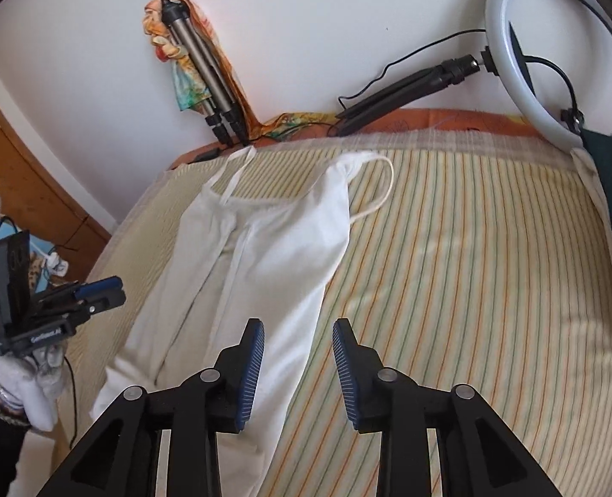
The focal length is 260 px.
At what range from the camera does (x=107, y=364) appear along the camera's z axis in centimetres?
22.5

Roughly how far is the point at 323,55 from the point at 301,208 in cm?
25.1

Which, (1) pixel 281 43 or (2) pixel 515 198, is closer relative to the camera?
(2) pixel 515 198

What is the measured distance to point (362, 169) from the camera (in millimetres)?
253

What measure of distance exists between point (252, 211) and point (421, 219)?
0.168 m

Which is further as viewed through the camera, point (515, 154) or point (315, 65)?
point (315, 65)

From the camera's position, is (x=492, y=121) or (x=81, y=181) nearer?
(x=492, y=121)

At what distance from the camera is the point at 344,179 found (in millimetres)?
203

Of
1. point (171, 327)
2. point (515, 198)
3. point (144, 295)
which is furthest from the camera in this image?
point (144, 295)

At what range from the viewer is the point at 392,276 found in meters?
0.172

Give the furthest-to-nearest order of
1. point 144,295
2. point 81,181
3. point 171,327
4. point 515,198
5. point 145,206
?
1. point 81,181
2. point 145,206
3. point 144,295
4. point 171,327
5. point 515,198

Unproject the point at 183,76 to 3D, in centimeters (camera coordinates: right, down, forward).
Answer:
(-18.5, -26.7, 30.8)

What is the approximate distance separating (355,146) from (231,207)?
16.0cm

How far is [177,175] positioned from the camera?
0.444m

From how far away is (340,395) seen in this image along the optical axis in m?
0.139

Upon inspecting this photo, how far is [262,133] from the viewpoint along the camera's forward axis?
39.3 cm

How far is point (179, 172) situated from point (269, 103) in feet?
0.697

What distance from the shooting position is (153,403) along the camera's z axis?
6.1 centimetres

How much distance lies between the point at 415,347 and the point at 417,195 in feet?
0.415

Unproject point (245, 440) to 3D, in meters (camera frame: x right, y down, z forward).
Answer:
(-0.038, 0.121, 0.130)

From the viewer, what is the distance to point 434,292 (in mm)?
154

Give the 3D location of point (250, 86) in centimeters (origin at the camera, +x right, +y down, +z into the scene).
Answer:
(-8.8, -26.5, 36.1)

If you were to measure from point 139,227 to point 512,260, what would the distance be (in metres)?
0.515
